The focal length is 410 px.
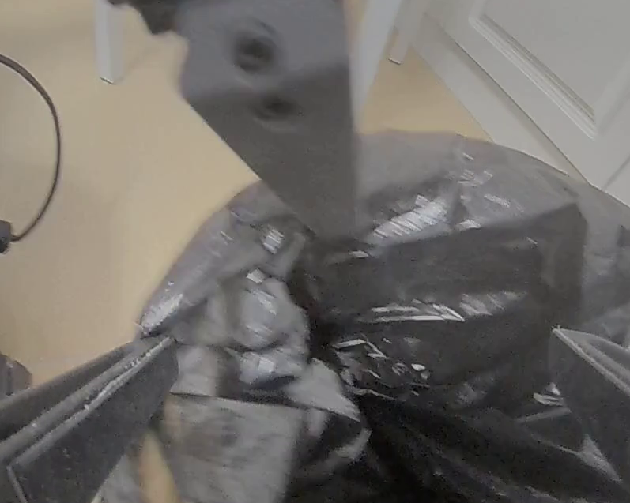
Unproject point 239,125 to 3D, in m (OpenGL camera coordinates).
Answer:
(-0.012, 0.020, -0.063)

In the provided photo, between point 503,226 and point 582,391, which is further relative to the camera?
point 503,226

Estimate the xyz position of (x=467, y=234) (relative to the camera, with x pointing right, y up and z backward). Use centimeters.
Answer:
(6.1, 0.5, -16.0)

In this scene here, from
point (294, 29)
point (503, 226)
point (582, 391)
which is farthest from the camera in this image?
point (503, 226)

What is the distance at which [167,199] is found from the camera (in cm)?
42.6

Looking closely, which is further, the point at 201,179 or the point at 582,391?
the point at 201,179

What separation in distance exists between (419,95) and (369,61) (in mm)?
336

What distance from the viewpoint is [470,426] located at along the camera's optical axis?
19.3 cm

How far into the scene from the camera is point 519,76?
51.4 cm

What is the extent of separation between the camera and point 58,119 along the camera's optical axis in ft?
1.47

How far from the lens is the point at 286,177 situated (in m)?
0.08

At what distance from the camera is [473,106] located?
62.9 cm

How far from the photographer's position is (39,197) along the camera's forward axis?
0.39 m

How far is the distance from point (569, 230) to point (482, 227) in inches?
1.77

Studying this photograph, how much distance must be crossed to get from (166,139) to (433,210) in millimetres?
403

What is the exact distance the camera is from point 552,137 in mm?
491

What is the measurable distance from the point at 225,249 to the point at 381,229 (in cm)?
6.1

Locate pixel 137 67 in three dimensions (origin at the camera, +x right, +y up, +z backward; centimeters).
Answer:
(-26.6, 25.3, -53.3)

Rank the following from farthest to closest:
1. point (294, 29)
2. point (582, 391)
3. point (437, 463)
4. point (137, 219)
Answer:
1. point (137, 219)
2. point (437, 463)
3. point (582, 391)
4. point (294, 29)

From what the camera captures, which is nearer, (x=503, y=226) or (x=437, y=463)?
(x=503, y=226)

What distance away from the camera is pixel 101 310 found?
34.8 cm

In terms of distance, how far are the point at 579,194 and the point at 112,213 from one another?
0.40m

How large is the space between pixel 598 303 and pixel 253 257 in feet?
0.55
